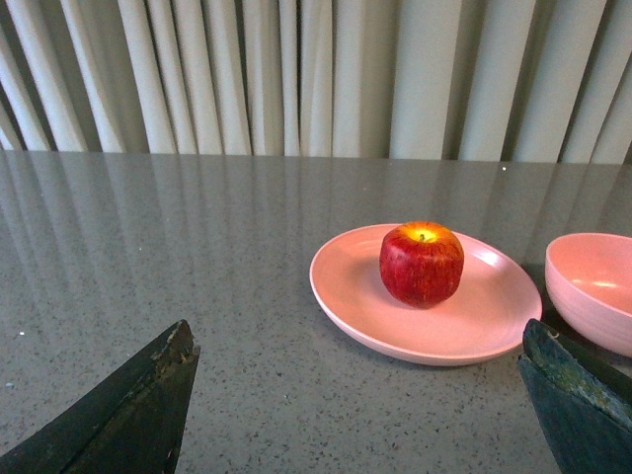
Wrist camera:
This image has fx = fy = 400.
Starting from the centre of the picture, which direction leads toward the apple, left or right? Right.
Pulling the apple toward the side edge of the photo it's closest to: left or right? Right.
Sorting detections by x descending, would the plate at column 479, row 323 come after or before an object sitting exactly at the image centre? Before.
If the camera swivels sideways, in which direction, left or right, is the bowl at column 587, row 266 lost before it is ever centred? Left.
